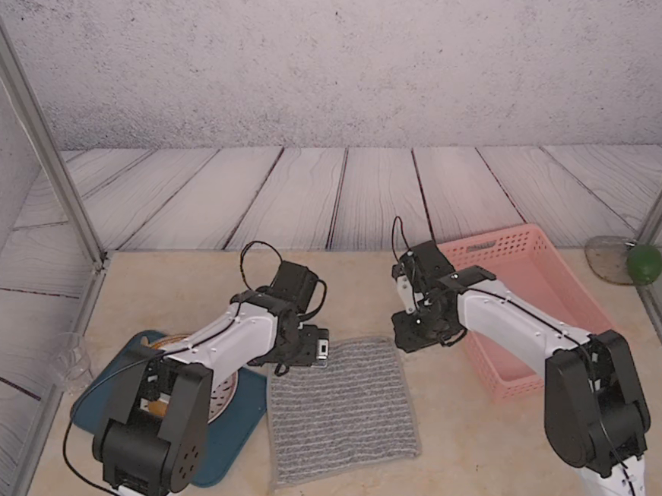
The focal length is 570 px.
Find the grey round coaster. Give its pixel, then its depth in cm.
(609, 257), 122.9 cm
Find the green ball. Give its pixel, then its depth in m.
(645, 263), 1.164 m
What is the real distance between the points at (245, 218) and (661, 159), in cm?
82.7
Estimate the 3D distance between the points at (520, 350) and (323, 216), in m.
0.626
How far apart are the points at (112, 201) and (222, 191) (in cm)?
22.8
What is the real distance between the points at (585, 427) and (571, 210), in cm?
72.4
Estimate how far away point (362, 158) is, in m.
1.097
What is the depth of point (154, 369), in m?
0.582
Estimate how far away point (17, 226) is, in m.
0.989
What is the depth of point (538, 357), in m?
0.631
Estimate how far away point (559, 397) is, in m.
0.590
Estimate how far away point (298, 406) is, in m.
0.993
